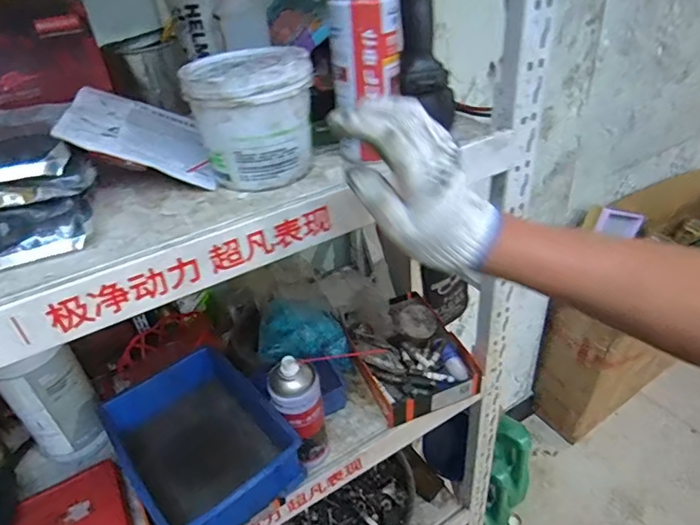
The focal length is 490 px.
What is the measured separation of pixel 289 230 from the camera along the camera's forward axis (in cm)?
46.5

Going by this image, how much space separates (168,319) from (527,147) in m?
0.652

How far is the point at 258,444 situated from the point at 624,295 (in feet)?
1.641

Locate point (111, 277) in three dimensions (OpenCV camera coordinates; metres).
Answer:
(-0.192, 0.012, 0.398)

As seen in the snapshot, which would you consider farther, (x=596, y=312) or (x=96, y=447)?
(x=96, y=447)

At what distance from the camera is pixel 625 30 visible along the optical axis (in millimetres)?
1299

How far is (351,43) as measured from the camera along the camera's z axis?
0.455 m

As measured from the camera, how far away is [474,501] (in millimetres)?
1060

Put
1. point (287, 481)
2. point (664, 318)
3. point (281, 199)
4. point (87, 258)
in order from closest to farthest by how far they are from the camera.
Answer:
point (664, 318), point (87, 258), point (281, 199), point (287, 481)

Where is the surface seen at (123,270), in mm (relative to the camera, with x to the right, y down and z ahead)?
(-183, 7, 401)

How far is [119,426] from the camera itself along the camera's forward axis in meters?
0.688

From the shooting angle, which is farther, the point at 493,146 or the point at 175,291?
the point at 493,146

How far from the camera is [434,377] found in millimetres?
769

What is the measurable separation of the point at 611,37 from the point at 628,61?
13.4 cm

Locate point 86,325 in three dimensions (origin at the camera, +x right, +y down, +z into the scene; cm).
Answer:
(-21.5, 5.1, 40.5)

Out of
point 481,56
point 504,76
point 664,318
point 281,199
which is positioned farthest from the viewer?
point 481,56

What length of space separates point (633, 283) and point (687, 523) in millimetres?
1528

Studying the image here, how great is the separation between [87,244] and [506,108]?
458 mm

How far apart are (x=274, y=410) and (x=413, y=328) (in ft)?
1.016

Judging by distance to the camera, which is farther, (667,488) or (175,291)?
(667,488)

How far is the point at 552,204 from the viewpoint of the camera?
49.56 inches

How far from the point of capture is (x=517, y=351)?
1601 millimetres

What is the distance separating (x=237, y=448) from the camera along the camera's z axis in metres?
0.678
